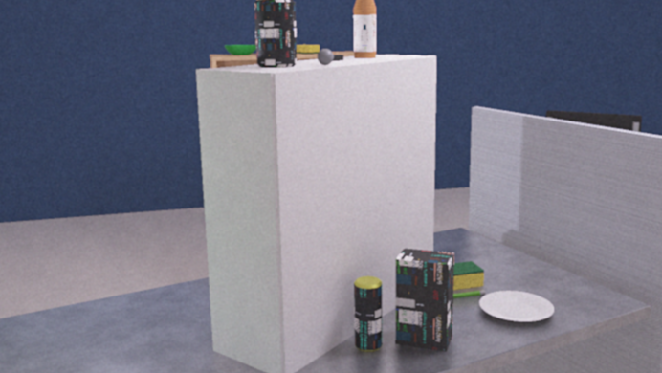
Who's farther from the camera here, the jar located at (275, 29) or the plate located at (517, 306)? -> Probably the plate.
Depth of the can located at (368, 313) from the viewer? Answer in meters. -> 1.23 metres or so.
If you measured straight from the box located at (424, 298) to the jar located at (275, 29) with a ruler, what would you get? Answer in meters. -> About 0.56 metres, straight-line.
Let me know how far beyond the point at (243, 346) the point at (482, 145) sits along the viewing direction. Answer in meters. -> Roughly 0.69 metres farther from the camera.
